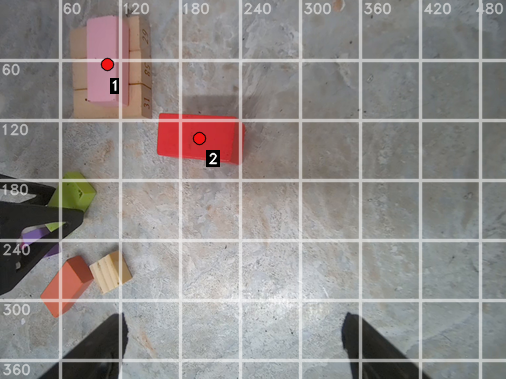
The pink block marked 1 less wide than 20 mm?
no

